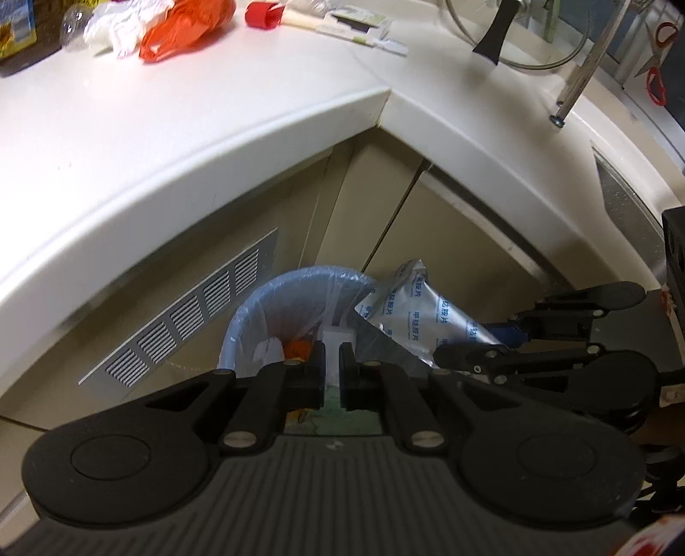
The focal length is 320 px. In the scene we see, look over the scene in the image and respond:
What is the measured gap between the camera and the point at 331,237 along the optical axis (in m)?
0.428

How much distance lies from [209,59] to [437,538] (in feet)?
0.968

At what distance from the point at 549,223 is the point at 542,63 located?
0.616 m

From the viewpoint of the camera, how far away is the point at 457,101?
0.260 meters

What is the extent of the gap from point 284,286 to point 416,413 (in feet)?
1.057

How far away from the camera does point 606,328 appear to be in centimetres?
13.3

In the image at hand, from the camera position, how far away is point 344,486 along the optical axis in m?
0.048

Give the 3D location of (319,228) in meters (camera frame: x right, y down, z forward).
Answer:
(-0.022, -0.056, 0.394)

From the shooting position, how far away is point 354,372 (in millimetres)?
111

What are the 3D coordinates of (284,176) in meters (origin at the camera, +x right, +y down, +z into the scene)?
(-0.042, -0.077, 0.245)

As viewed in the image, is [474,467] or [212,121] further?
[212,121]

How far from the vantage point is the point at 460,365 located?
7.08 inches

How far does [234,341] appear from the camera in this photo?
1.079 ft

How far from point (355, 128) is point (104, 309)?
22.1 centimetres

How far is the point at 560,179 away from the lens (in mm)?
239

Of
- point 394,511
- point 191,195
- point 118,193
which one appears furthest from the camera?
point 191,195

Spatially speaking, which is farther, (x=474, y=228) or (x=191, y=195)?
(x=474, y=228)

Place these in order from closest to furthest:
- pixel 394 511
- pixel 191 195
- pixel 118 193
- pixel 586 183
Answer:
pixel 394 511 < pixel 118 193 < pixel 191 195 < pixel 586 183

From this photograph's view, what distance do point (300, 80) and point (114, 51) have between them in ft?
0.594

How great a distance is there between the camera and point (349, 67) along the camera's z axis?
0.784 ft

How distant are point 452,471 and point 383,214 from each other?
315 millimetres

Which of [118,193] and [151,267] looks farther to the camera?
[151,267]

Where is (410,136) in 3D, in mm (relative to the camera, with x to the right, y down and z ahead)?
(60, -113, 244)
